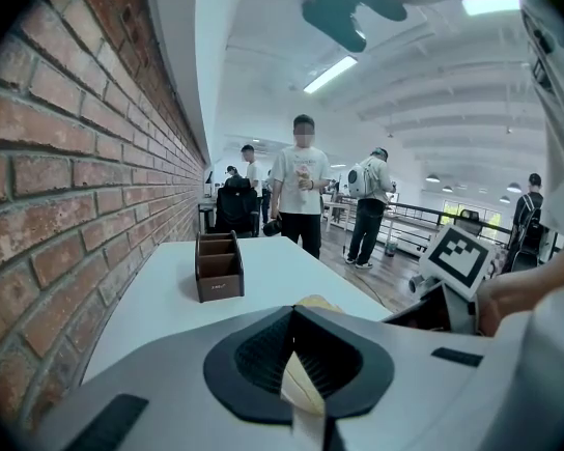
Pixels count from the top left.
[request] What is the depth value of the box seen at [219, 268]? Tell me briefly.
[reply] 1.1 feet or so.
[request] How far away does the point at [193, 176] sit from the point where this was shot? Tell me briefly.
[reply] Approximately 4.9 feet.
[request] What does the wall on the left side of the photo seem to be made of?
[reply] Reddish-brown bricks
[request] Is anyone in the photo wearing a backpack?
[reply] Yes, a person standing in the background is wearing a light-coloured backpack.
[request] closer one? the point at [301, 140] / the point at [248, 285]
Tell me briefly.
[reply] The point at [248, 285], it seems.
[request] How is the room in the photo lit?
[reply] The room is brightly lit, with lights on the ceiling and a cool, bluish-white tone.
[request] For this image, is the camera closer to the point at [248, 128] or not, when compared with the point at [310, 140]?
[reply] No.
